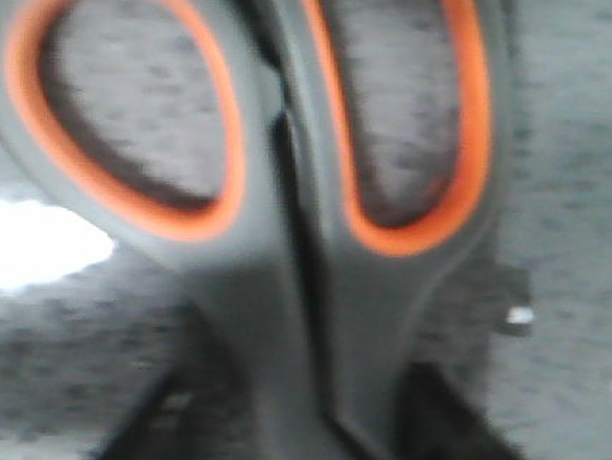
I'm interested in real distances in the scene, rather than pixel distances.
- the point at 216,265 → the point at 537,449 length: 72 mm
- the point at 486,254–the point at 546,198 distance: 14 mm
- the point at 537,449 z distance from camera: 132 mm
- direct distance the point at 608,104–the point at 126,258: 85 mm
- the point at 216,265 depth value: 107 mm
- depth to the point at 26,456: 123 mm
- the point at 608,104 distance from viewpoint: 118 mm
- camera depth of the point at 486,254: 122 mm
